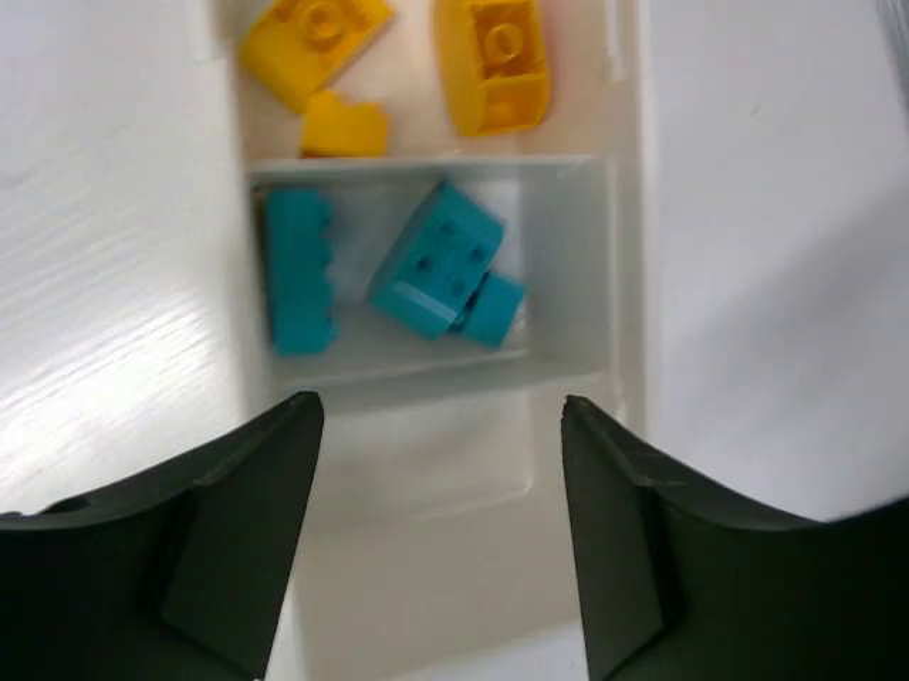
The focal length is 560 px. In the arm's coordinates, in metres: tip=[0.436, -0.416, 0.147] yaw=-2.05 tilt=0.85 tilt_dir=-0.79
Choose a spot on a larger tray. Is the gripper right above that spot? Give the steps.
Larger tray: pixel (627, 284)
Where the gripper would land: (361, 362)
Error right in the picture ~ 0.085 m
Error up in the picture ~ 0.035 m
Picture right, in the arm's axes = (cos(yaw), sin(yaw)) = (cos(-2.05), sin(-2.05)) = (-0.461, -0.887)
Picture up, in the arm's axes = (-sin(yaw), cos(yaw)) = (0.887, -0.461)
Move = error right * picture right + error up * picture up = 0.085 * (-0.461, -0.887) + 0.035 * (0.887, -0.461) = (-0.008, -0.092) m
Target = tip + move = (0.436, -0.416) + (-0.008, -0.092) = (0.428, -0.508) m
Length of the move = sqrt((-0.008)**2 + (-0.092)**2) = 0.092 m
Lined up (within 0.02 m)? 0.092 >= 0.02, so no
